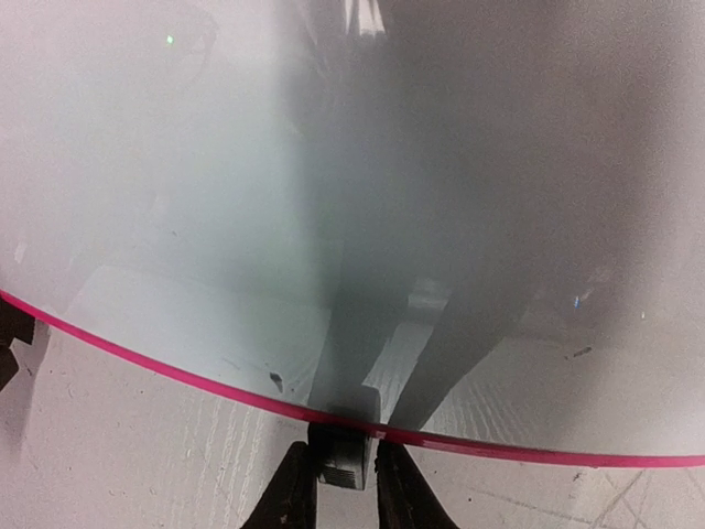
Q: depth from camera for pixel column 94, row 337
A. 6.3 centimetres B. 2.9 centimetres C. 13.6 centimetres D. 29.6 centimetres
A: C
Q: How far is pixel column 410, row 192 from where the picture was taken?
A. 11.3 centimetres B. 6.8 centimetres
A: B
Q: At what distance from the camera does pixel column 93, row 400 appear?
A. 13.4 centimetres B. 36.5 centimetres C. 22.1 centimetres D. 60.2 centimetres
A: A
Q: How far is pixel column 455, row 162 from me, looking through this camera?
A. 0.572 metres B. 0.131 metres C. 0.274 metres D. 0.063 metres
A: D
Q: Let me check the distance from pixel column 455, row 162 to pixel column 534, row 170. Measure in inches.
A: 0.6 inches
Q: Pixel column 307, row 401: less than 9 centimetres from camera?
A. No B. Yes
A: A
